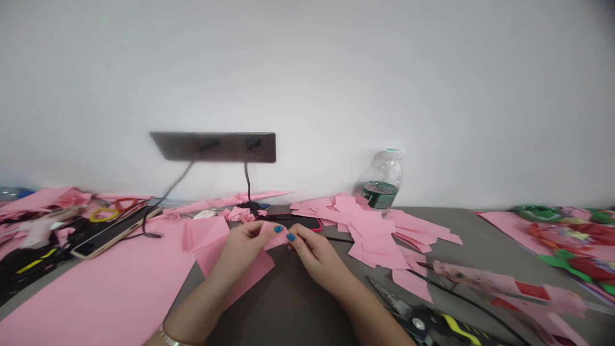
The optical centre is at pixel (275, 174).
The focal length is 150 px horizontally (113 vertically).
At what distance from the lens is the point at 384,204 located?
0.310 m

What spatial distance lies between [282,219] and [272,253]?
15.8 centimetres

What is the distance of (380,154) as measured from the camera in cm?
29.0

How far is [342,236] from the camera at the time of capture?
31.0 cm

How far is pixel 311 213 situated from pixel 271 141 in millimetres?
247

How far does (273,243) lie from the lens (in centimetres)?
23.8

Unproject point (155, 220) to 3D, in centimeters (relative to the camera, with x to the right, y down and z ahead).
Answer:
(-29.6, 15.2, 37.0)

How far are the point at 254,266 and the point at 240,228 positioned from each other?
3.83 inches

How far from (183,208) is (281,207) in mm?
260

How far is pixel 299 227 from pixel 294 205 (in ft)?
0.567

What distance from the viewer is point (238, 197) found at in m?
0.374

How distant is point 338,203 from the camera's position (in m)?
0.364

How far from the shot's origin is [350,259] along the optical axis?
0.869 ft

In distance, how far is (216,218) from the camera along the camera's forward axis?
353 mm

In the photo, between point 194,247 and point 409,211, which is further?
point 409,211

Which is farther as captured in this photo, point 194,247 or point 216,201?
point 216,201

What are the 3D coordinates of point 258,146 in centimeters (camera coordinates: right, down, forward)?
(-3.3, -7.2, 30.4)

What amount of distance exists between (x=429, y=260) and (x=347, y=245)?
132mm

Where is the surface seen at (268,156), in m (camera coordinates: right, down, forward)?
(-0.013, -0.047, 0.316)

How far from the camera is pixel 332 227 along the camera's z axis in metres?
0.335
